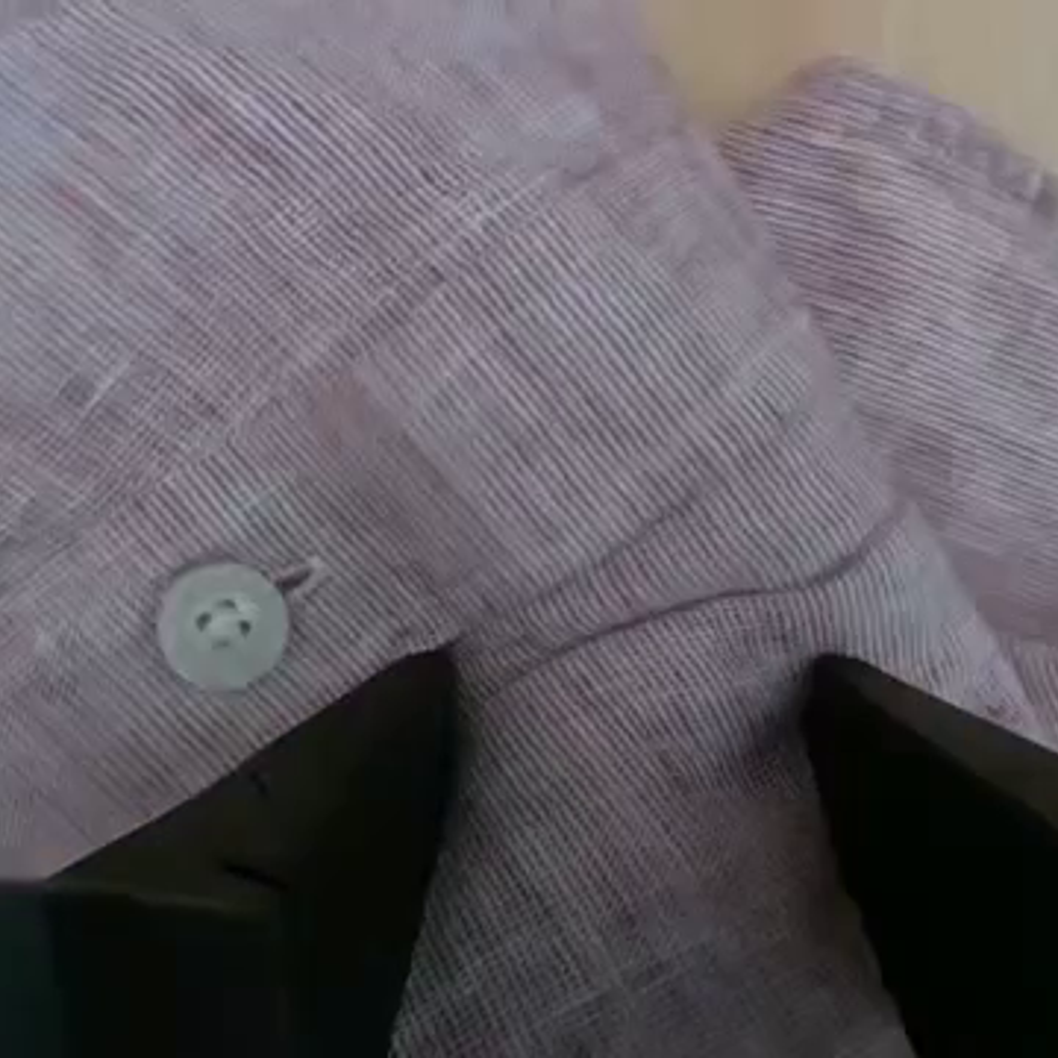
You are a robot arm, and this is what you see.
width of the white button at <221, 606> (cm):
1.5
